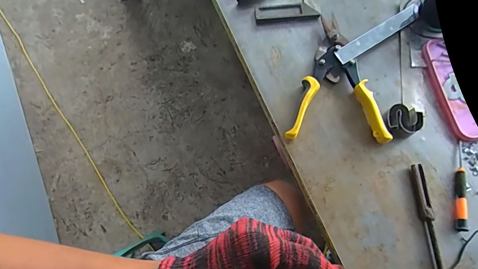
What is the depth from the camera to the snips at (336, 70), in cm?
54.1
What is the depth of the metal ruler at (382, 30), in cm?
56.4
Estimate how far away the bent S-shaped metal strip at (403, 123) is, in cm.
52.0
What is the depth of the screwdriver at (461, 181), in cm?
50.4
